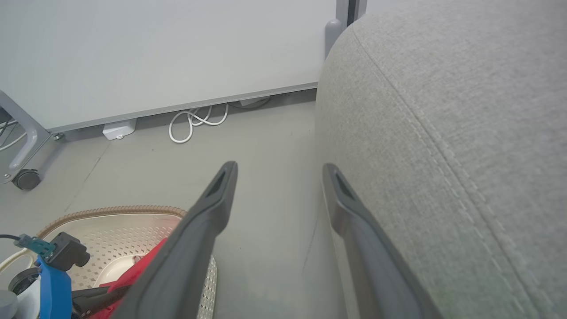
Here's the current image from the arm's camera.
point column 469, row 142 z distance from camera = 11 centimeters
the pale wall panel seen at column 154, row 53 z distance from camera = 53 centimeters
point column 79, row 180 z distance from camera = 60 centimeters
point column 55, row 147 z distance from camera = 72 centimeters
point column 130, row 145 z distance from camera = 68 centimeters
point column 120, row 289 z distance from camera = 27 centimeters
